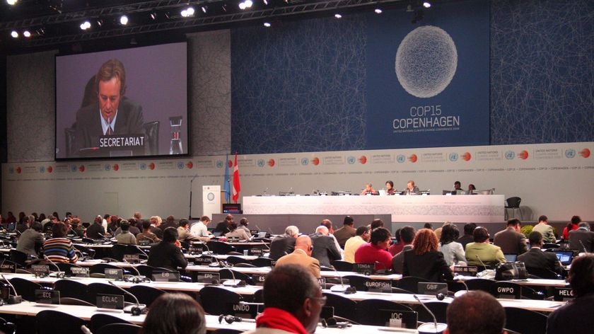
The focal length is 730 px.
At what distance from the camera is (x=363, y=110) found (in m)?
20.0

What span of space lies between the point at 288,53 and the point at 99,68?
253 inches

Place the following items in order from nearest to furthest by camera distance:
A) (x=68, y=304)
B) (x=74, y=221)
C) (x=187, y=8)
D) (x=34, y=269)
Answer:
(x=68, y=304) < (x=34, y=269) < (x=74, y=221) < (x=187, y=8)

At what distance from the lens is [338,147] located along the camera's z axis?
2042 centimetres

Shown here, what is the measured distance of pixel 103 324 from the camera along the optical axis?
464cm

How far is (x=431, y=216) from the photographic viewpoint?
54.4ft

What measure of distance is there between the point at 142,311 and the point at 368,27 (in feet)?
52.0

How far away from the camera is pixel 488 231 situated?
51.3 feet

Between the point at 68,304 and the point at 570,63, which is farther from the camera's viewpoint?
the point at 570,63

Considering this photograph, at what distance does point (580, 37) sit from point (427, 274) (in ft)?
41.0

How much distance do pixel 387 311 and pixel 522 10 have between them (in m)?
15.0

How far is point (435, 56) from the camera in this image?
19188 mm

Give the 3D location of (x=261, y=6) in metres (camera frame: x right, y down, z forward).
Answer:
(-0.96, -4.42, 20.17)

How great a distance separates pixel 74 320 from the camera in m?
4.66

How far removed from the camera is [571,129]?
57.6ft

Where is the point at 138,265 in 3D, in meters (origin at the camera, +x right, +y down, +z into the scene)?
(-1.97, 1.22, 9.12)

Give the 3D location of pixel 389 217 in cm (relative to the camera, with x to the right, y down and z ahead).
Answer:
(207, 112, 1634)

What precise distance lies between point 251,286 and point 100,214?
1798 centimetres

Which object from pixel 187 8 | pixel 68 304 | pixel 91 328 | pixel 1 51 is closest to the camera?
pixel 91 328

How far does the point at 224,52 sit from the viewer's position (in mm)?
22172

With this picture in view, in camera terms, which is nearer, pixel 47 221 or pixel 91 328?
pixel 91 328

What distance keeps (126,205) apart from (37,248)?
11926mm
